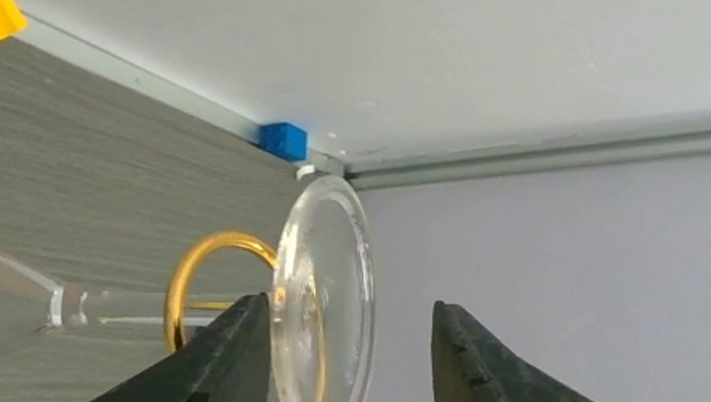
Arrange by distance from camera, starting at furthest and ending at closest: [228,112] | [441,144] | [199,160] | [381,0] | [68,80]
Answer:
[441,144] → [228,112] → [199,160] → [68,80] → [381,0]

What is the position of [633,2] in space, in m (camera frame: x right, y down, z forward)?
(0.191, -0.136, 0.476)

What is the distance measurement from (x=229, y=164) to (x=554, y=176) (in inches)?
14.45

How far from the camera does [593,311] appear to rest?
734 millimetres

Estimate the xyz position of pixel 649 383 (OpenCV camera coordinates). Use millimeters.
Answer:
(299, 186, 692)

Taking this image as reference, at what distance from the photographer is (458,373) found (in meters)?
0.102

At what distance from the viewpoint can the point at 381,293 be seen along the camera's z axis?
2.832 ft

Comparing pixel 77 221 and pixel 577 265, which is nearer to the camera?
pixel 77 221

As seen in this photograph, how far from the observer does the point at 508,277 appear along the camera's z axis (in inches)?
31.03

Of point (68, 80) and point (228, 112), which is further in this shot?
point (228, 112)

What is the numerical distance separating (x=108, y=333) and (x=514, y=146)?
480 mm

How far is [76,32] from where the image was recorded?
0.542 meters

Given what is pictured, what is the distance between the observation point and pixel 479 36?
1.746 feet

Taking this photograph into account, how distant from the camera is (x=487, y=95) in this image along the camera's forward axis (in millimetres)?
646

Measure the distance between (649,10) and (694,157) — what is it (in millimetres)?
289

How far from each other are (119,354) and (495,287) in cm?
43.2

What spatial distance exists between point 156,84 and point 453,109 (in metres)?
0.282

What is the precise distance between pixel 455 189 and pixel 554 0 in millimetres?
386

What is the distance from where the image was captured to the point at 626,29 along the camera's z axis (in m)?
0.514

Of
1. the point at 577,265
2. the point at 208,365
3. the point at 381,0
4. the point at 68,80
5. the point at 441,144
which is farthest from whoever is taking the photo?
the point at 441,144

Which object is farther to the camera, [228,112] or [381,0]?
[228,112]

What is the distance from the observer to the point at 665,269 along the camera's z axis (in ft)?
2.322

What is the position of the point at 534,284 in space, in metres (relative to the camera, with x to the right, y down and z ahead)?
(0.201, 0.094, 0.771)
